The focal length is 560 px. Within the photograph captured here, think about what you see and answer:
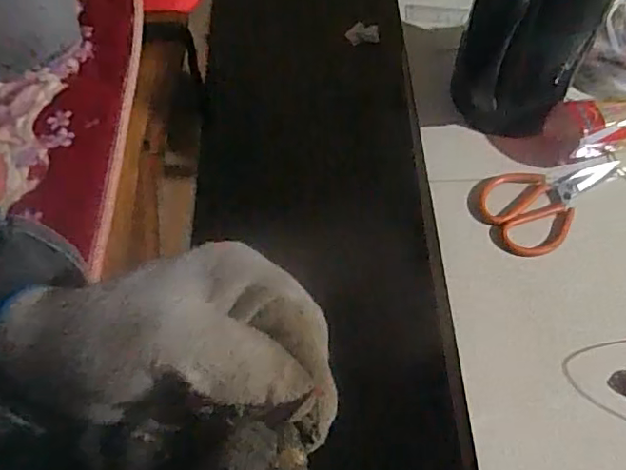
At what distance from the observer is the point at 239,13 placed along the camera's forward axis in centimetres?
122.3

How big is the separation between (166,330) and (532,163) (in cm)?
55.9

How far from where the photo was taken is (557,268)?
0.585 metres

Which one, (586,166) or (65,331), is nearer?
(65,331)

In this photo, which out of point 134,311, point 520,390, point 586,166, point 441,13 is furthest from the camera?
point 441,13

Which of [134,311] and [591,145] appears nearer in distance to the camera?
[134,311]

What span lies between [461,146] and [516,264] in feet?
0.550

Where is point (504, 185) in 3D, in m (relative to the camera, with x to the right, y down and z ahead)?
(0.228, -0.059, 0.638)

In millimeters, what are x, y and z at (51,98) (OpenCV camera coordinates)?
(-366, -194, 873)

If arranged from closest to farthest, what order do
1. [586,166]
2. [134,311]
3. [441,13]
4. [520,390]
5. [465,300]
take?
1. [134,311]
2. [520,390]
3. [465,300]
4. [586,166]
5. [441,13]

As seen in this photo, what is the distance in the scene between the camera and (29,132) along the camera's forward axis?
0.857 metres

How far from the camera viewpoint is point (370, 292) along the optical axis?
899 mm

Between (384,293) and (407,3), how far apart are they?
442mm

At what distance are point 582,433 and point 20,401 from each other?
1.516 feet

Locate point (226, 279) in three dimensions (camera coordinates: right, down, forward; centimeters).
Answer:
(-3.4, 1.9, 24.2)

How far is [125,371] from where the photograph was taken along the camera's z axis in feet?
0.716

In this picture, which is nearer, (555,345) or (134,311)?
(134,311)

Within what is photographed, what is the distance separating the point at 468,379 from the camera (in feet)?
1.761

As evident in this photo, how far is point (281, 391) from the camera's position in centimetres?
21.5

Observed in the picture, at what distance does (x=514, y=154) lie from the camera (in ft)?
2.186

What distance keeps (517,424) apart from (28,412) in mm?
411

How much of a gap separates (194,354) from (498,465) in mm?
386

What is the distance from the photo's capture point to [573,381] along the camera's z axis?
0.524 metres
